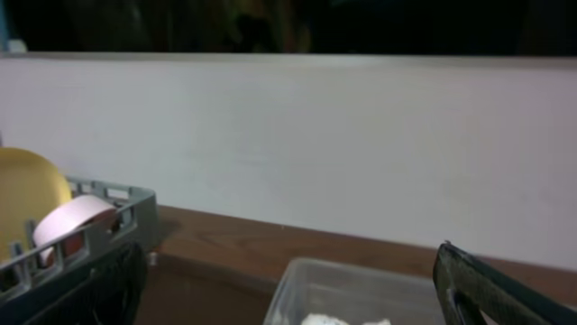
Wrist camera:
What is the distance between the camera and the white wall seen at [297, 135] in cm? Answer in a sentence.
I'd say 61.4 centimeters.

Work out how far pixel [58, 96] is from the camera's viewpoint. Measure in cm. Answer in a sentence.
It's 75.4 centimeters away.

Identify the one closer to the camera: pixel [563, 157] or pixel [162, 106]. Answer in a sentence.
Pixel [563, 157] sits closer.

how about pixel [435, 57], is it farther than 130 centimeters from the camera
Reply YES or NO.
NO

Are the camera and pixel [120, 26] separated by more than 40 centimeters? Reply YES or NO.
YES

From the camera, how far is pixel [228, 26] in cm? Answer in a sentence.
I'd estimate 61.3 centimeters.

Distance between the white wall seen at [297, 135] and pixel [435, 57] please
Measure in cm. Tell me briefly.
Around 29.5 centimeters.

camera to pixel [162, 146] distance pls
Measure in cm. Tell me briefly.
Approximately 70.3 centimeters.

